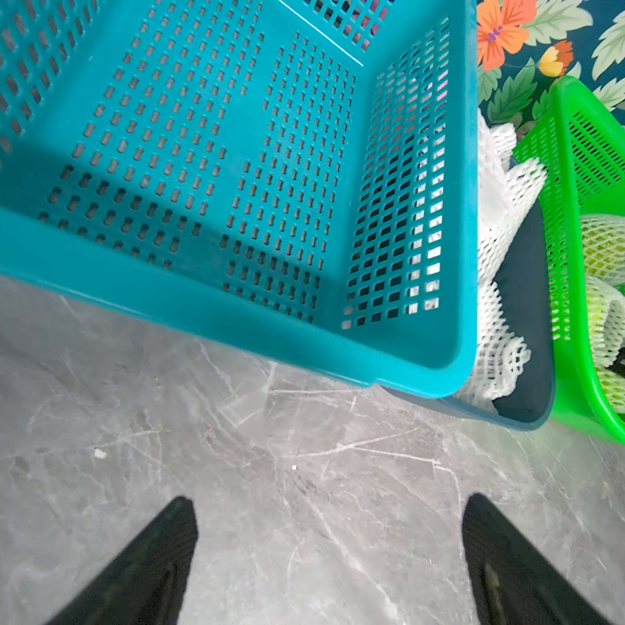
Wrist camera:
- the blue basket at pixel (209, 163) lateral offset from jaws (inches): left: 3.4
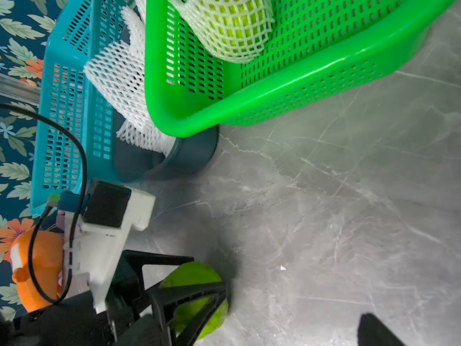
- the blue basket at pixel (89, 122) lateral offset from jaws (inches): left: 8.6
